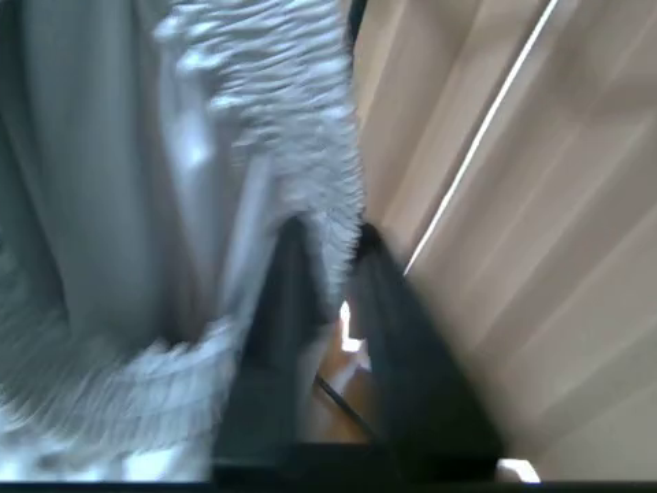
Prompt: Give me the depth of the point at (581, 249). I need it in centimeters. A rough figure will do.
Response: Around 72 centimeters.

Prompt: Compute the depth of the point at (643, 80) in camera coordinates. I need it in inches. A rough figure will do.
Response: Estimated at 22 inches.

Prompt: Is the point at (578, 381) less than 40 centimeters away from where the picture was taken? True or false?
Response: false

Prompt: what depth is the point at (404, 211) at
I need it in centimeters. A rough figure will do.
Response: The camera is 90 centimeters from the point at (404, 211).

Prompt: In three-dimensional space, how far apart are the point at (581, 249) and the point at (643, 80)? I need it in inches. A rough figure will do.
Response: My estimate is 10 inches.

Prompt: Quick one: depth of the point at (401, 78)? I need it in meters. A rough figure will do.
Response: I'd estimate 0.73 meters.

